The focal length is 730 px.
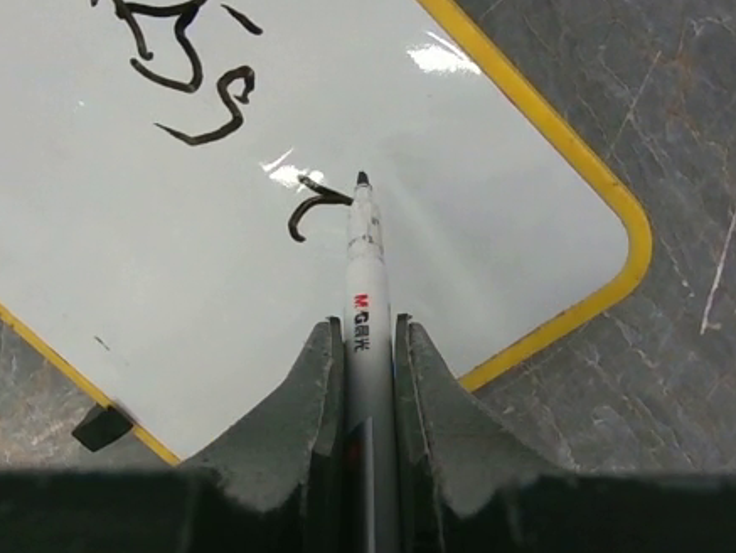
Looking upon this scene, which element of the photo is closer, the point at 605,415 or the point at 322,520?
the point at 322,520

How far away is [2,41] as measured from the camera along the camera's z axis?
8.61 inches

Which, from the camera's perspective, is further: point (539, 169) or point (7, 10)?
point (7, 10)

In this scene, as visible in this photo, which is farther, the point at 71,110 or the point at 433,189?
the point at 71,110

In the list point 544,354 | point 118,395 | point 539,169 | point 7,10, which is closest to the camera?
point 539,169

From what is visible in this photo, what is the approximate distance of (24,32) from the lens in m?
0.215

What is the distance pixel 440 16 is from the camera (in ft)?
0.574

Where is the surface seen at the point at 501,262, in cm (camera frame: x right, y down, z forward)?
(3.7, -0.4, 20.4)

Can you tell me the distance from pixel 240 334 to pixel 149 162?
0.214 feet

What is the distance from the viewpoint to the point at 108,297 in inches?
10.32

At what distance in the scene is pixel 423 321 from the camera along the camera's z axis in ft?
0.730

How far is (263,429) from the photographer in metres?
0.090

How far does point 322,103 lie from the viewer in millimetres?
197

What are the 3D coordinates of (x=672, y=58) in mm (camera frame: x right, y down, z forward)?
(152, -109, 356)

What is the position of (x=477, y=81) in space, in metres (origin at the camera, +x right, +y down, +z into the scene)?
(0.027, -0.049, 0.180)

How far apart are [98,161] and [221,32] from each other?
65mm

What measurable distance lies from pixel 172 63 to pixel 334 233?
0.067 m

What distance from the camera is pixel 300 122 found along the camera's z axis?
0.202 m

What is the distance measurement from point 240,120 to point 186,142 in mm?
21

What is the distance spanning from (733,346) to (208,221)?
0.937ft

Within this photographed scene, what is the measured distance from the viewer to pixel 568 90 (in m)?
0.348

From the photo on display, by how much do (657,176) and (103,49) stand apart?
268mm

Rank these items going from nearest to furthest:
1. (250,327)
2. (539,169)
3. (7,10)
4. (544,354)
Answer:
1. (539,169)
2. (7,10)
3. (250,327)
4. (544,354)
